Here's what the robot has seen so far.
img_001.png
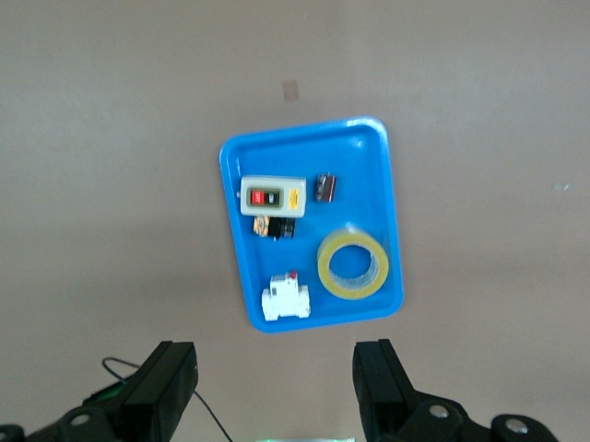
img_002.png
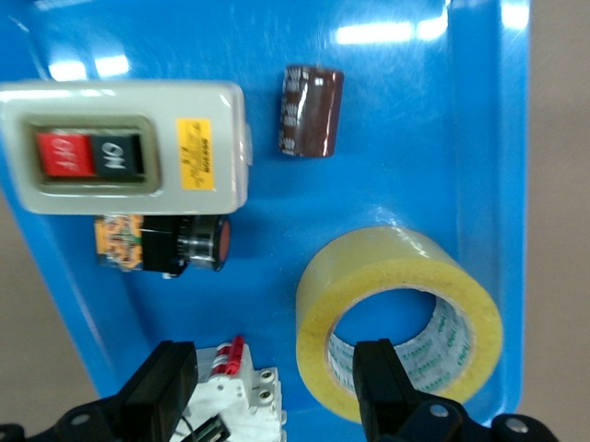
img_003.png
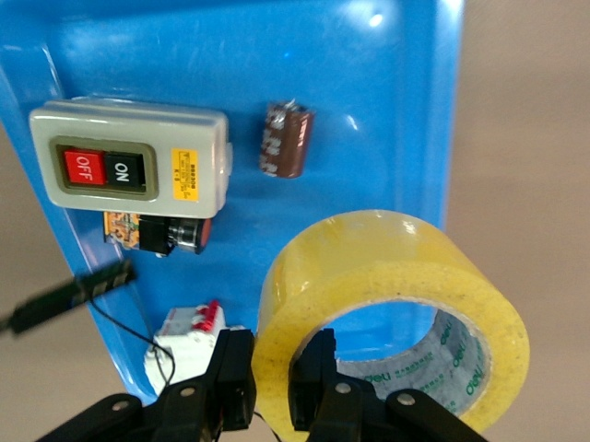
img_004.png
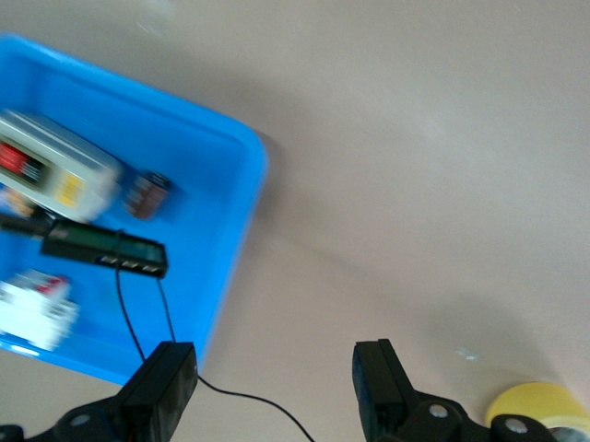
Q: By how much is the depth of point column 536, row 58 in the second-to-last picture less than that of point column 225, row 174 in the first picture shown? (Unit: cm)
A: 33.5
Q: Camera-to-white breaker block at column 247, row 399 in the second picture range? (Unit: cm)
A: 21.6
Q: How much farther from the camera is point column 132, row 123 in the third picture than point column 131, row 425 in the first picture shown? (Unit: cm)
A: 5.1
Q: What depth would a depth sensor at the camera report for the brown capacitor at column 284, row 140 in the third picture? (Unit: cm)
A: 21.6
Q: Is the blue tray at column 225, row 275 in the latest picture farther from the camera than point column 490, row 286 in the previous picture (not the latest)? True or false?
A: true
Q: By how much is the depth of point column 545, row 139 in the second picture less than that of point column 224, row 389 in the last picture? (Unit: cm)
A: 24.3
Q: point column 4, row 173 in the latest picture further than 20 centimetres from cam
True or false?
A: true
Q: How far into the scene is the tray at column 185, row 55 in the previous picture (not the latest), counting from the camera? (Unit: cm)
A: 21.7
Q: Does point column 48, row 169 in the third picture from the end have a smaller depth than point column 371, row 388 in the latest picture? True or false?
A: false
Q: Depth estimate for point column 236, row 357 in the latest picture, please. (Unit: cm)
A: 43.2
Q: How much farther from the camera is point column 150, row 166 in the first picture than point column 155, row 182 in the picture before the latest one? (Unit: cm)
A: 38.7
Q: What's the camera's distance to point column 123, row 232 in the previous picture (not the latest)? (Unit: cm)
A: 23.9
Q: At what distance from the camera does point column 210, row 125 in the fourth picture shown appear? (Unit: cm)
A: 31.8
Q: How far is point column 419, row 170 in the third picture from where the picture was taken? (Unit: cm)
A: 23.1
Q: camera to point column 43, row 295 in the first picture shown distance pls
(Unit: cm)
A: 62.6
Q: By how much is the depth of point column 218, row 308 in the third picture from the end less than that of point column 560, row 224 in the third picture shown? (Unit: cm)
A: 4.2
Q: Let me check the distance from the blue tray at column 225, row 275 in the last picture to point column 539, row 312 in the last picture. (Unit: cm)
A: 34.7
